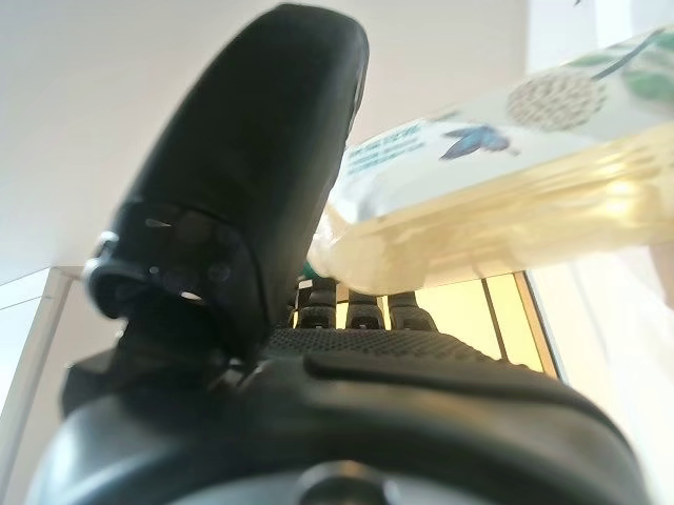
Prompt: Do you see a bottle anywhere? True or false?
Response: true

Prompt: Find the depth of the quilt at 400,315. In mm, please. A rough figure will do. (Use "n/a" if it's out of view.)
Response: n/a

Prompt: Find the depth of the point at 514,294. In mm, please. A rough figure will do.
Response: 568 mm

